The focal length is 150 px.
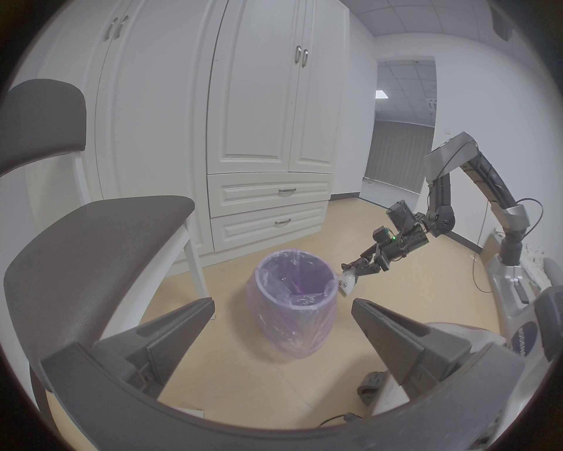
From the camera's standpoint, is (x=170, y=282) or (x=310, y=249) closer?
(x=170, y=282)

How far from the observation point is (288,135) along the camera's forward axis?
2.181ft

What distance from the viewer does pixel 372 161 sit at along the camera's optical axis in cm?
559.4

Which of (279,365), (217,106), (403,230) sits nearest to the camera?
(403,230)

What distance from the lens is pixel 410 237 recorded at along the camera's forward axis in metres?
0.31

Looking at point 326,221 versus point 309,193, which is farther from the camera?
point 326,221

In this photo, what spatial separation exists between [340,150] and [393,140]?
18.021ft

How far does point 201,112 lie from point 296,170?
0.52 m

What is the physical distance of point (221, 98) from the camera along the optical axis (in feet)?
1.42

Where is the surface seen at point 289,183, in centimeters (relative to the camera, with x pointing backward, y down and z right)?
(-78.9, -22.4, 4.4)

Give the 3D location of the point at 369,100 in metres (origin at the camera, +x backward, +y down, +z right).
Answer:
(-1.697, -1.925, 1.339)

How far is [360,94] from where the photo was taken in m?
1.55

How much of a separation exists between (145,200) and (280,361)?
22.14 inches

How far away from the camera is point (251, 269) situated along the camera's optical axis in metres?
0.74

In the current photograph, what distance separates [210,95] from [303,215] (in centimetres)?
79.4

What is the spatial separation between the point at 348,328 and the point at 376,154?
712.9 cm

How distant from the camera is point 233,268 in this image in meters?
0.73

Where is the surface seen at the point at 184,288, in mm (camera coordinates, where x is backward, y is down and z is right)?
(-569, 272, -426)

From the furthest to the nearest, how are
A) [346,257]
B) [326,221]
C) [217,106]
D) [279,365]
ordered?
[326,221] > [346,257] > [217,106] > [279,365]

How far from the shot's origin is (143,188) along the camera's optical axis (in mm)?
410

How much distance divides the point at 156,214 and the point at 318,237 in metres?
1.02

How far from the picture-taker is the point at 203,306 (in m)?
0.08
